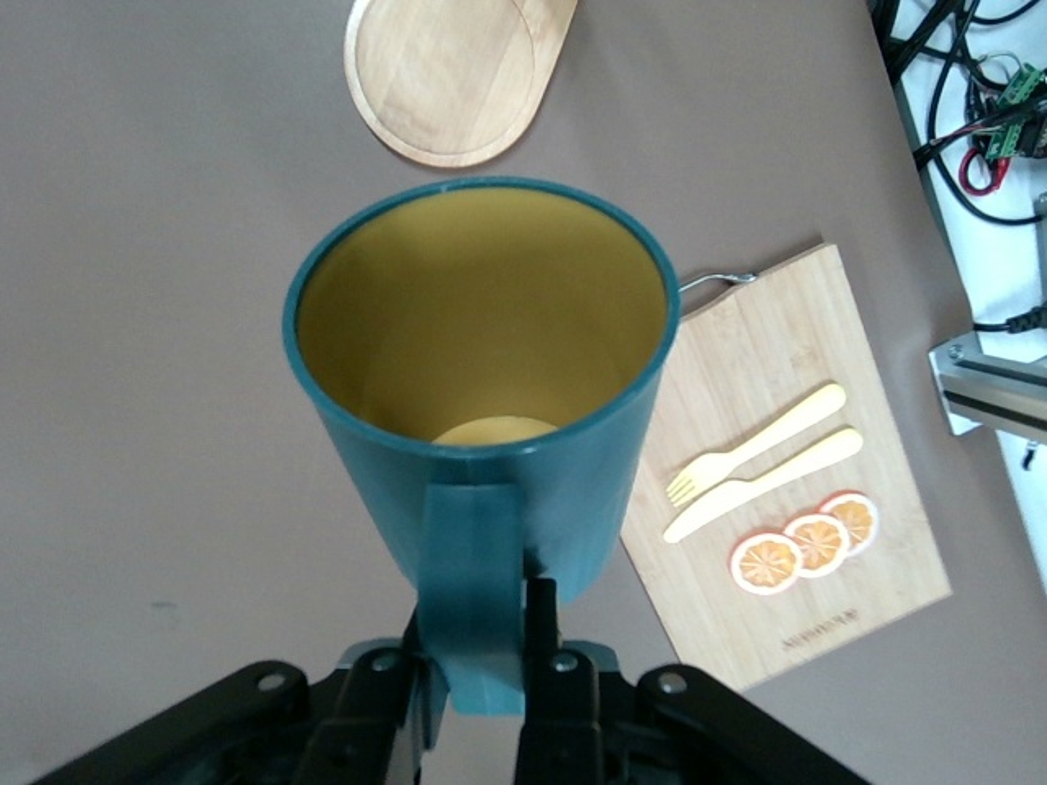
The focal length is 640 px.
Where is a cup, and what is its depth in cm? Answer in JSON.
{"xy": [481, 322], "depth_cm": 17.7}
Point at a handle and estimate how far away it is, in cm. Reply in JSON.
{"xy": [823, 401], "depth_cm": 49.4}
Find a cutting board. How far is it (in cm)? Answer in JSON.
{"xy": [779, 336], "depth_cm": 48.5}
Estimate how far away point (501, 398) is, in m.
0.207
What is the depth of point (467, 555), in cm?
10.8
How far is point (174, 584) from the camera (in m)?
0.508
